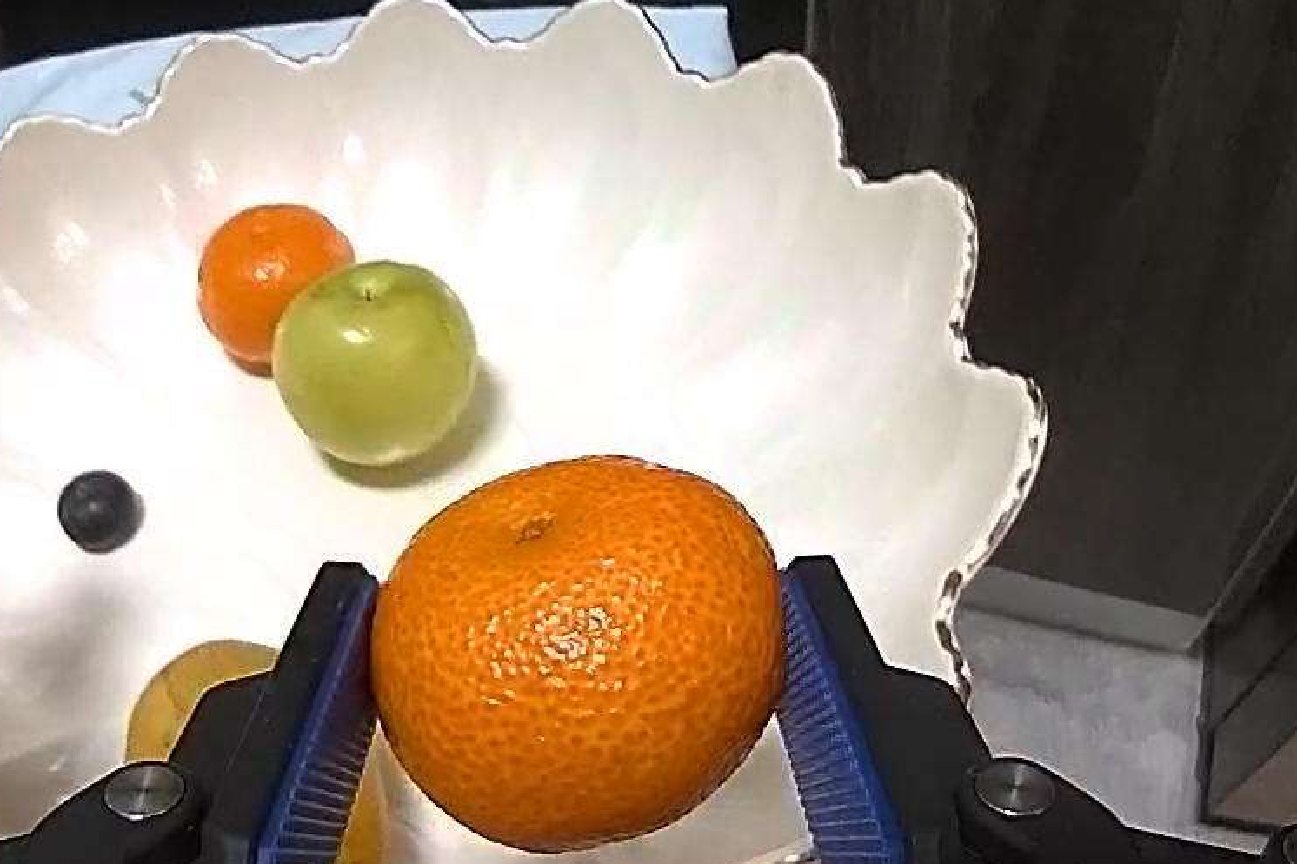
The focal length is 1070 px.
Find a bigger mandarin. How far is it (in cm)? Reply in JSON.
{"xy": [572, 624], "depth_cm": 9.8}
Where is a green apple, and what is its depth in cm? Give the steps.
Pixel: (379, 357)
Opposite edges: (333, 273), (423, 454)
Size in the image = √((423 - 333)² + (454 - 273)²) = 202 px
Actual size ≈ 4.6 cm
Depth = focal length · actual size / size in the image = 1070 · 4.6 / 202 = 24.4 cm
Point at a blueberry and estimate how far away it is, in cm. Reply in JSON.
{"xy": [99, 506], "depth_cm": 24.1}
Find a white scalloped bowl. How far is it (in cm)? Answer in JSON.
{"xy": [678, 279], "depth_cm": 27.4}
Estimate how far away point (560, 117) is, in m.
0.30
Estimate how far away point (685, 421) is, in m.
0.25
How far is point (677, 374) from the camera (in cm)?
26.3
